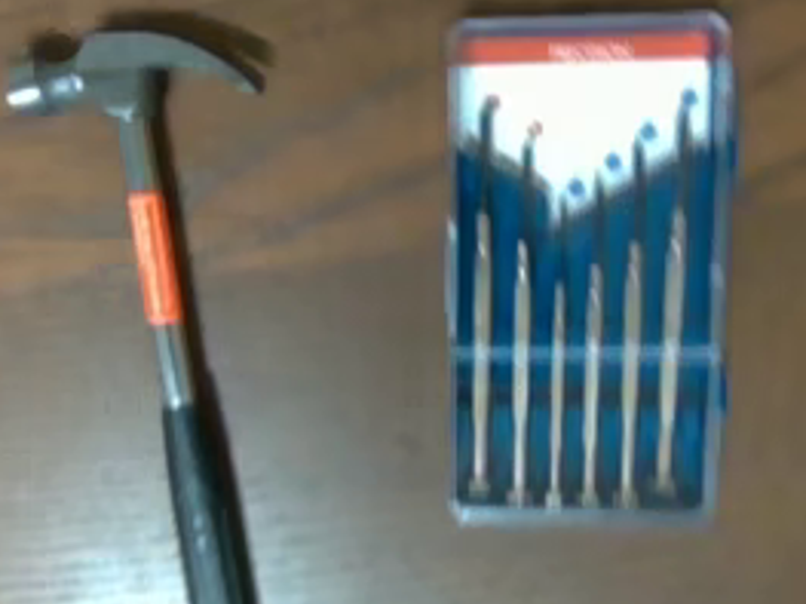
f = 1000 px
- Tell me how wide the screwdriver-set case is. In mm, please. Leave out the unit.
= 71
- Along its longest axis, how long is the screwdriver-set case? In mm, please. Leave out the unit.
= 133
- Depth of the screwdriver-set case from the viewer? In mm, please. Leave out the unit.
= 260
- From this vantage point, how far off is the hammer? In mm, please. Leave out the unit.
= 260
